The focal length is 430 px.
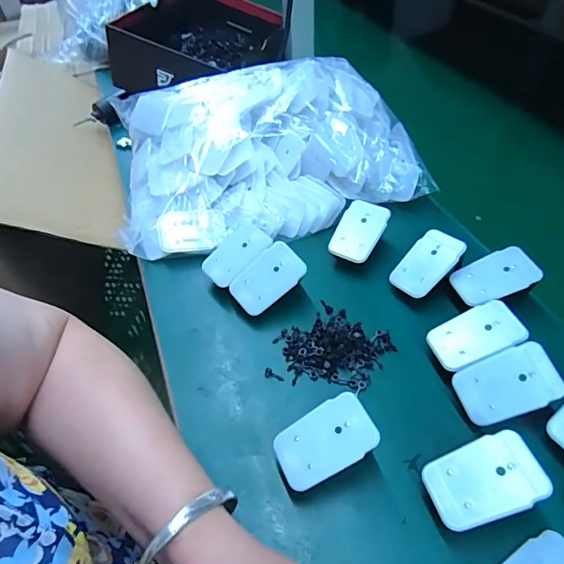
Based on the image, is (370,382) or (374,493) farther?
(370,382)

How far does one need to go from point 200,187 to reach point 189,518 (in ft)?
1.12

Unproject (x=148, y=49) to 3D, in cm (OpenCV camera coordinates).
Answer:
(-18.0, -31.4, 58.9)

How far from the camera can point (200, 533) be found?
223 millimetres

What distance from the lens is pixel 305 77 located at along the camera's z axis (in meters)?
0.53

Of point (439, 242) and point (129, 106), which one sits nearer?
point (439, 242)

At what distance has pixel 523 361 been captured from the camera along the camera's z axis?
32.3cm

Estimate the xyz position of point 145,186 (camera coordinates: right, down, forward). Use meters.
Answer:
(-0.154, -0.108, 0.493)

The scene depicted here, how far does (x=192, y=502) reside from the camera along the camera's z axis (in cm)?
23.7

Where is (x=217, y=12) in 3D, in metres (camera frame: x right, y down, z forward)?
(-0.112, -0.462, 0.747)

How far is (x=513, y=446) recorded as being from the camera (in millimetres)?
285

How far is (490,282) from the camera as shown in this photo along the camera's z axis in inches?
15.31

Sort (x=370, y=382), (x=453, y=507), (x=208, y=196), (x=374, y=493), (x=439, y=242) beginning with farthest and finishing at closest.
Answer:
(x=208, y=196), (x=439, y=242), (x=370, y=382), (x=374, y=493), (x=453, y=507)

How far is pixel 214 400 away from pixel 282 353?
7.1 cm

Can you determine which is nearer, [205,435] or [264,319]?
[205,435]

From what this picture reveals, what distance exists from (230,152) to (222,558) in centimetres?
39.0

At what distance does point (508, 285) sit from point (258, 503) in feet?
0.91

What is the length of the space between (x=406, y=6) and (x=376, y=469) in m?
1.25

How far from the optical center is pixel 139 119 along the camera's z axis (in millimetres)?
561

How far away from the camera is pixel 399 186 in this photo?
493 mm

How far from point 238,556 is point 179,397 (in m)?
0.17

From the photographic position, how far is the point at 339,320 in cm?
40.5

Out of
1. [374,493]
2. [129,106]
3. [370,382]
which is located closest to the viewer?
[374,493]
